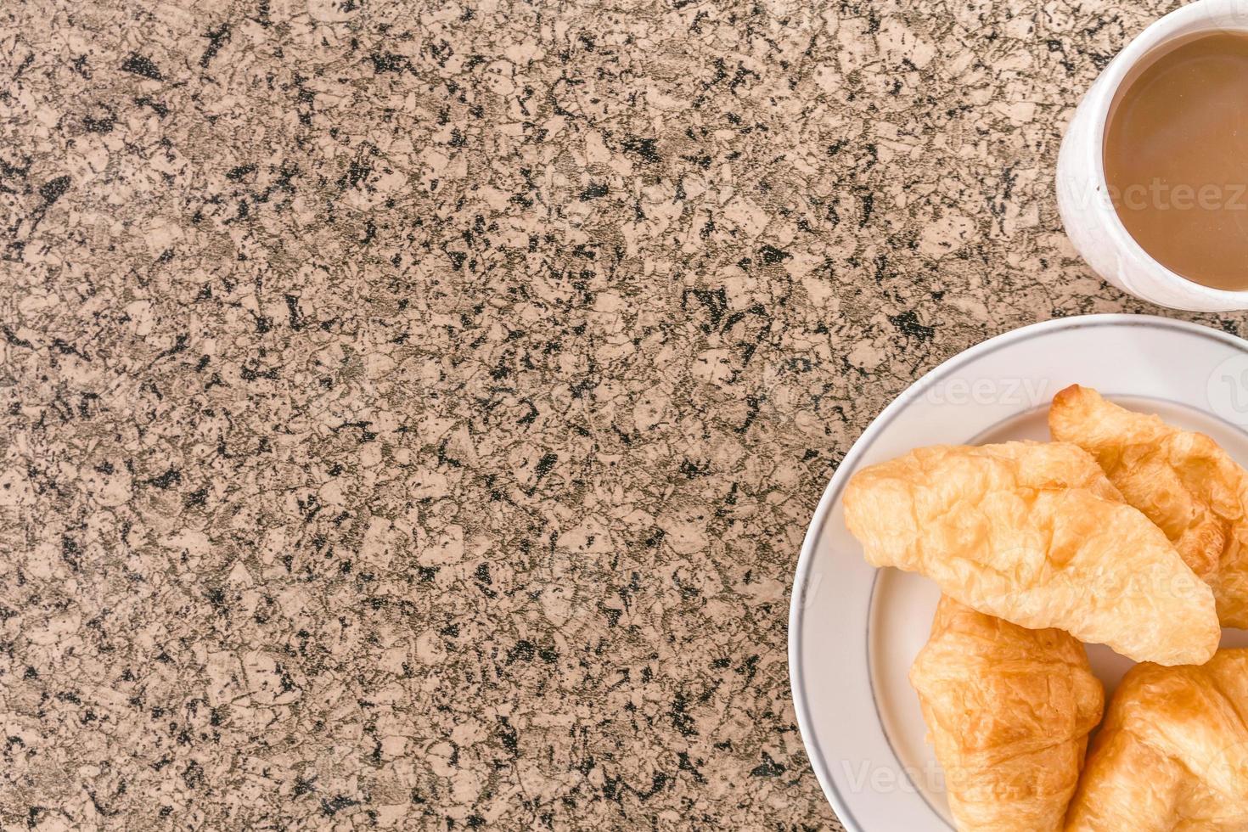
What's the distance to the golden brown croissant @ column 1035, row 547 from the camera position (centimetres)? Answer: about 35.1 cm
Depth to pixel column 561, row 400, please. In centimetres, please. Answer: about 42.7 cm
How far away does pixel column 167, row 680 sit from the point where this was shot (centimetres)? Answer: about 43.0 cm
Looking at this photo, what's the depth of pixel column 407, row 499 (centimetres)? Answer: about 42.9 cm
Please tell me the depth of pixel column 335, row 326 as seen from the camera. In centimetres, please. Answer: about 43.2 cm
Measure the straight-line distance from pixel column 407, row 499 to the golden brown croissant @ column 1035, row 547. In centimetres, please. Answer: about 23.3 cm
